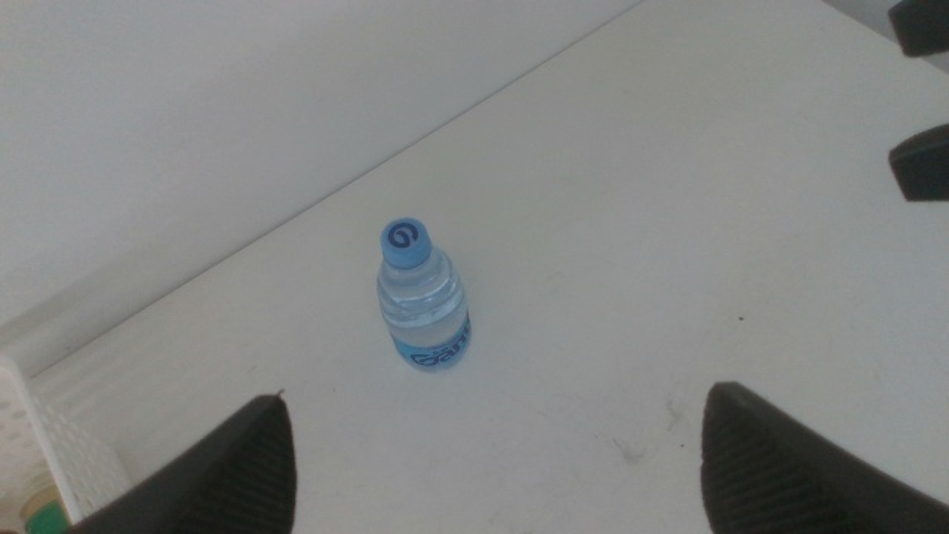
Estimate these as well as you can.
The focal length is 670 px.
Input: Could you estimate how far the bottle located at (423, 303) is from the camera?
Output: 47.0 cm
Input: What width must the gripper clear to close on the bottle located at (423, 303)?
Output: 6.1 cm
